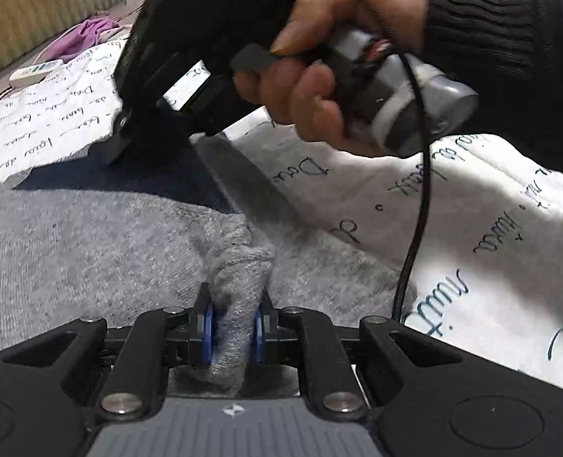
Along the camera's viewing axis, the surface at 78,435 is 48 mm out.
In camera coordinates, the surface at 46,351 has a depth of 76 mm.
The distance from the camera to the surface at 274,152 is 277 mm.
In camera coordinates, the surface at 383,375 has a depth of 80 mm.
The estimated depth of the surface at 254,134 from the camera is 300 mm.
The segment joining the surface at 315,7 and the surface at 254,134 has a length of 159 mm.
The surface at 425,296 sits 172 mm from the camera.
